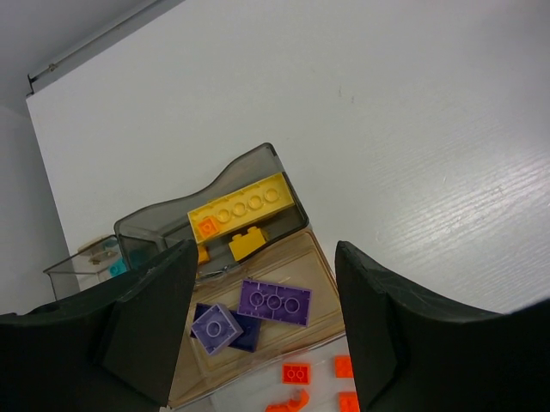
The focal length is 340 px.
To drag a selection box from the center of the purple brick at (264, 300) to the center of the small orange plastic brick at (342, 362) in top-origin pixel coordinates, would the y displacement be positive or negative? Positive.
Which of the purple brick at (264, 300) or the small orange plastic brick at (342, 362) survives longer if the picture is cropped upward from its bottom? The purple brick.
